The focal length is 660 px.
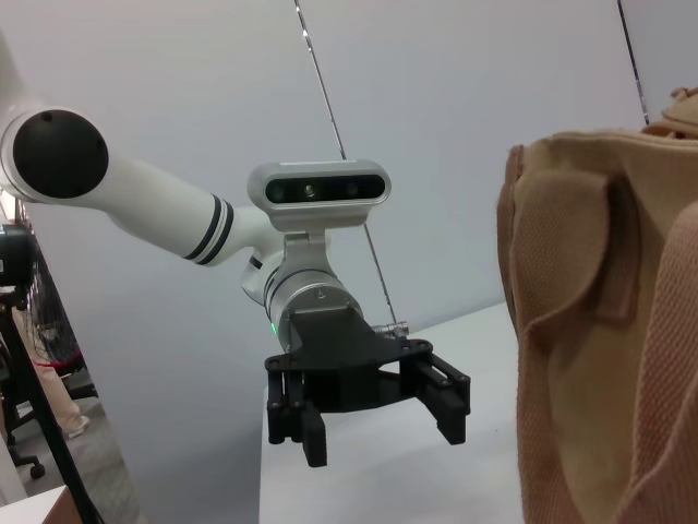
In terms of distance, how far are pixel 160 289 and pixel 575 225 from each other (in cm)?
66.7

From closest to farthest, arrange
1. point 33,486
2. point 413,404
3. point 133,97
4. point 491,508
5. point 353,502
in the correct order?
1. point 491,508
2. point 353,502
3. point 413,404
4. point 133,97
5. point 33,486

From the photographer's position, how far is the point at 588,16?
0.859 meters

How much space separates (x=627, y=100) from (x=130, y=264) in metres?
0.675

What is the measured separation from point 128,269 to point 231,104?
242 millimetres

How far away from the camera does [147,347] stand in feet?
2.768

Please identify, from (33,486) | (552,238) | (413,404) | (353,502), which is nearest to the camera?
(552,238)

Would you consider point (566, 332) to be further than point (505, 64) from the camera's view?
No

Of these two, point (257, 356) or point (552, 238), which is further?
point (257, 356)

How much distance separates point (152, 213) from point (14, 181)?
0.095 m

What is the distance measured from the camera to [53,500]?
131.9cm

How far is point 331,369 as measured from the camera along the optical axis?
0.353 m

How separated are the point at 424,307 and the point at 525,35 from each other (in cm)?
37.2

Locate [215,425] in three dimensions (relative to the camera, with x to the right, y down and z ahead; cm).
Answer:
(-18.4, 21.1, 86.6)

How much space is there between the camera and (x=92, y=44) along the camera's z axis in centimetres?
78.7

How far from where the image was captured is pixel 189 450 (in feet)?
2.843

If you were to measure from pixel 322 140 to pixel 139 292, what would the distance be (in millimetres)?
299

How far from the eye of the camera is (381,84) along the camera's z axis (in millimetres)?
834

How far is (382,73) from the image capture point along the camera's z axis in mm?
833

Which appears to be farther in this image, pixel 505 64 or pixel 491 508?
pixel 505 64

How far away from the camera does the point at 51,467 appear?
10.947 feet

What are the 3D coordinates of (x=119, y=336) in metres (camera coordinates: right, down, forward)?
(-0.299, 0.092, 0.838)

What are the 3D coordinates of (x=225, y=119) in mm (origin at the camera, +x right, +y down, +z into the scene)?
(-162, -178, 816)
